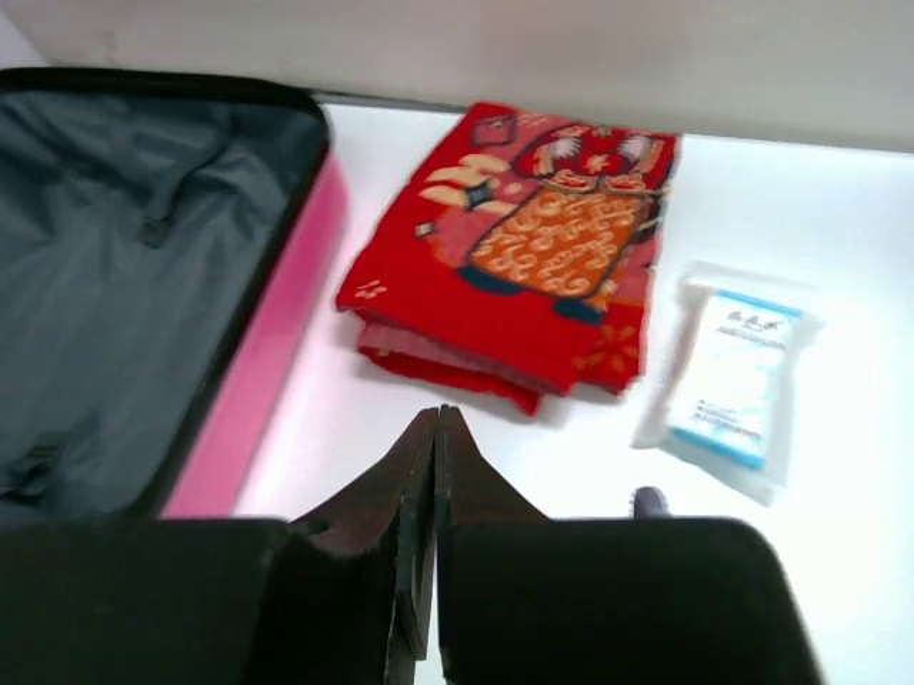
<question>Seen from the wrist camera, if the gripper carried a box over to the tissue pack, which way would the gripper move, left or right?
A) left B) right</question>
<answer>B)</answer>
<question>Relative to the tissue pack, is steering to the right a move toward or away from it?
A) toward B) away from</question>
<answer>A)</answer>
